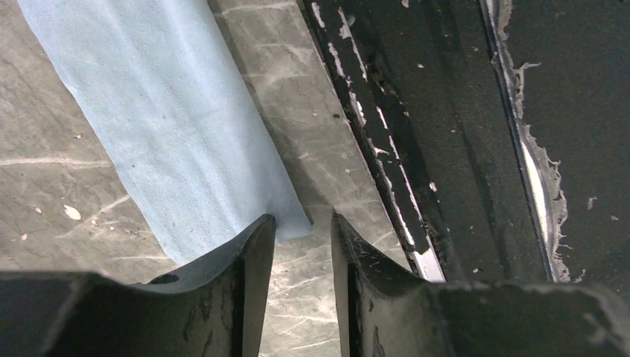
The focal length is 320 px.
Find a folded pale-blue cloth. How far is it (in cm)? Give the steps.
Location: (171, 126)
Edge pixels: (102, 146), (242, 79)
Apparent size = √((242 - 102)² + (146 - 79)²) = 155 px
Real size ≈ 6.8 cm
Depth = focal length · real size / apparent size = 320 · 6.8 / 155 = 14.0 cm
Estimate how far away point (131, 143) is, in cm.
13.8
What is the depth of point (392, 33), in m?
0.125
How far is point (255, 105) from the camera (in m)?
0.134
